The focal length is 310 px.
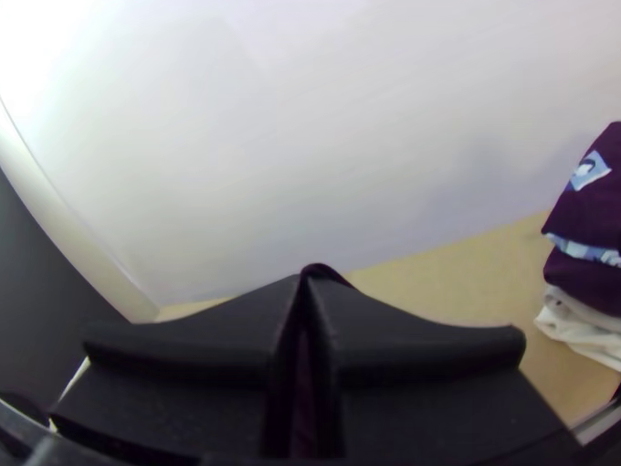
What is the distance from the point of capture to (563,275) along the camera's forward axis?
7.62 inches

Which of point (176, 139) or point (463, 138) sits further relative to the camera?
point (176, 139)

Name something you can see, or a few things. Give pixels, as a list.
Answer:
- t-shirt (321, 270)

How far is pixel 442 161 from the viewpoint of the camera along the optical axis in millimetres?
472

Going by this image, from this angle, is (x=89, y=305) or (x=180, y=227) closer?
(x=180, y=227)

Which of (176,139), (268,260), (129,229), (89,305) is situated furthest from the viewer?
(89,305)

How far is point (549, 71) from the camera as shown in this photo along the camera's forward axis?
1.053 ft

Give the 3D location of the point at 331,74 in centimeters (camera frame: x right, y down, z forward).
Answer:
(3.2, -23.9, 43.2)

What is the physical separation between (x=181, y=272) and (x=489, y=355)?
98.6 cm

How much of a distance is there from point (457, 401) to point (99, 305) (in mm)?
1854

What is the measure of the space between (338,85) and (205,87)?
0.784 feet

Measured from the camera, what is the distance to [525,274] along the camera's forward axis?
1.010 feet

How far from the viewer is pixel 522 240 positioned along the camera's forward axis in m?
0.343

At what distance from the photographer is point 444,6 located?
319mm

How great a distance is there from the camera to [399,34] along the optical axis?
1.198ft

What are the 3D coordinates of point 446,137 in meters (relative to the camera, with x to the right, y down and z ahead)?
(0.215, -0.146, 0.445)

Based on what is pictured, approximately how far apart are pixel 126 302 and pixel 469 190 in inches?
58.30

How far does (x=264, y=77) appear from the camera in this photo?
0.459 metres
